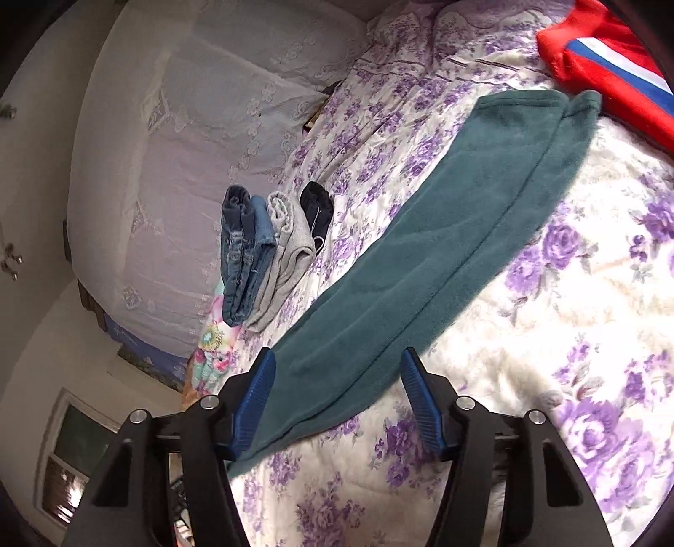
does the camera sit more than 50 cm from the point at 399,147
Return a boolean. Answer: False
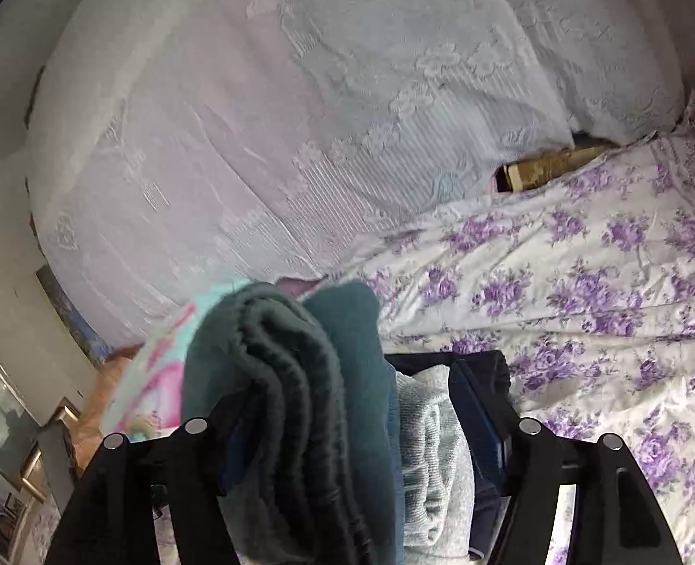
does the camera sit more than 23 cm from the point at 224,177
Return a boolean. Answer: True
